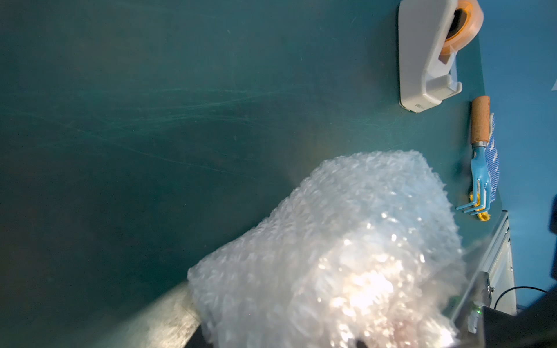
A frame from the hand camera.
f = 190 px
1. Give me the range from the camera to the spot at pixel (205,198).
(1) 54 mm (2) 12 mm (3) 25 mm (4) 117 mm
(4) 117 mm
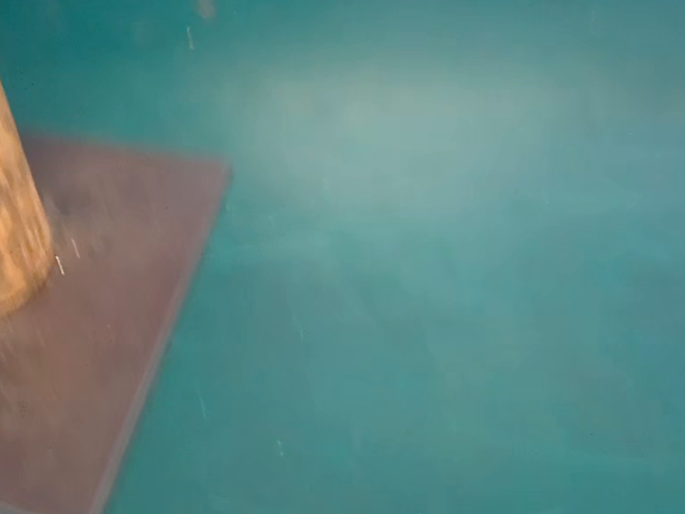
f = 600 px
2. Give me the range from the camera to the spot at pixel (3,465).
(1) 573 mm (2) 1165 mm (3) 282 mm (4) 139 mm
(4) 139 mm
